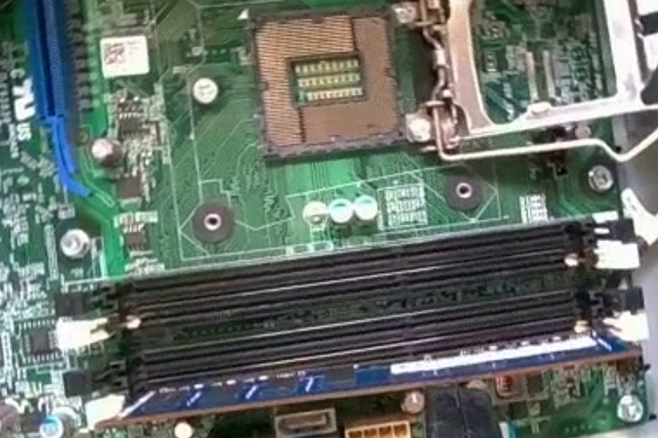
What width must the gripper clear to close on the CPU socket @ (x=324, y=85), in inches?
1.5 inches
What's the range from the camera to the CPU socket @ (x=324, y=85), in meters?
0.204 meters
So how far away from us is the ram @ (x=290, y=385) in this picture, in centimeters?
18.4 centimeters
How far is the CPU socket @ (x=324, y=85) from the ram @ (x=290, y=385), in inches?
3.4 inches
